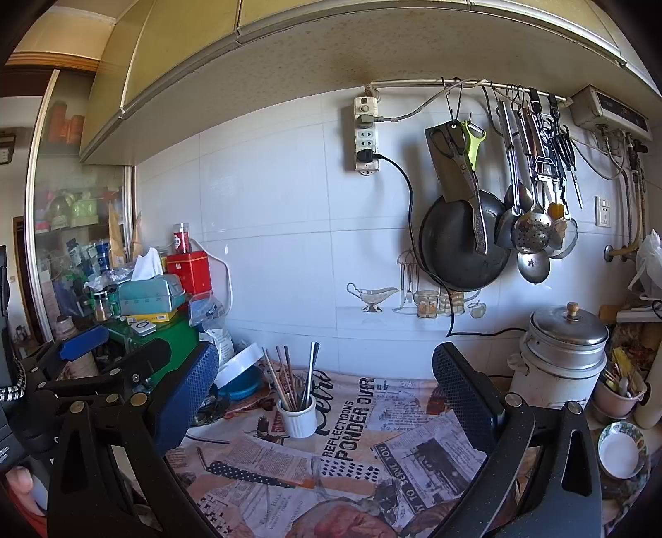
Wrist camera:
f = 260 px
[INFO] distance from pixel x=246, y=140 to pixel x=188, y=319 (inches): 22
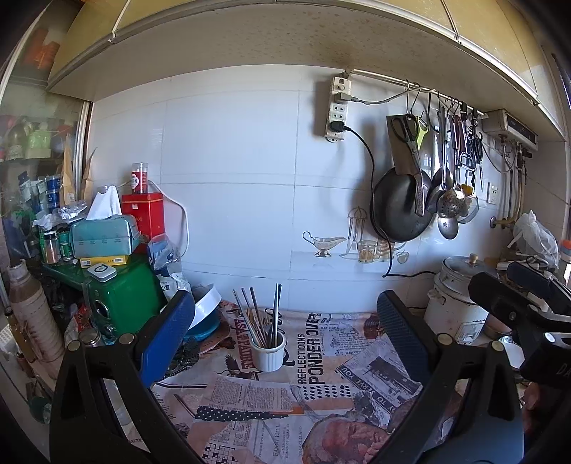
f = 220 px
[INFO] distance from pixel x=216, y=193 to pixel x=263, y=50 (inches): 18
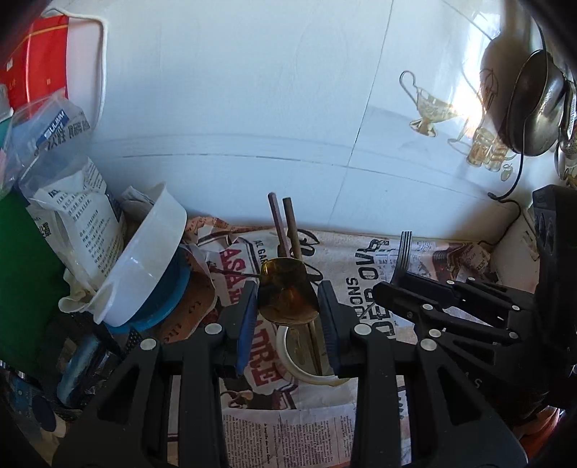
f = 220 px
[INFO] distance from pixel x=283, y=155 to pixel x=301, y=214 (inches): 4
